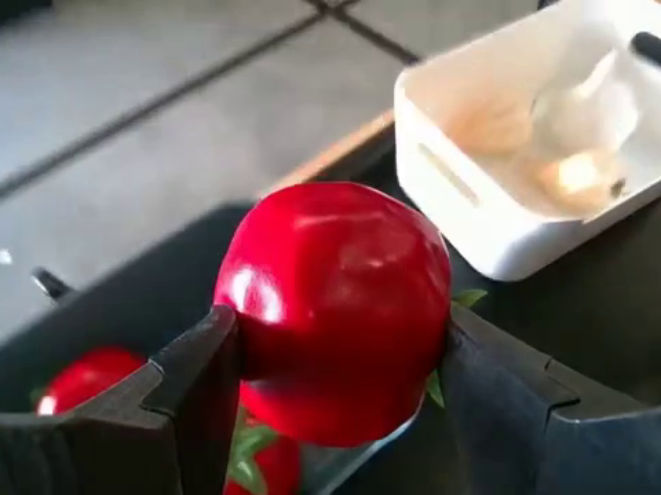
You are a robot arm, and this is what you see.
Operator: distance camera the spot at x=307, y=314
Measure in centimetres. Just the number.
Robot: 9.1
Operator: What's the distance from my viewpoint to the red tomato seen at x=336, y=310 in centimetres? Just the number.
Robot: 9.1
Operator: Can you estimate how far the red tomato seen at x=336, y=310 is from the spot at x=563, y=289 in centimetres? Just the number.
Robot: 25.2
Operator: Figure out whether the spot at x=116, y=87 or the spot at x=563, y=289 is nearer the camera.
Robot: spot at x=563, y=289
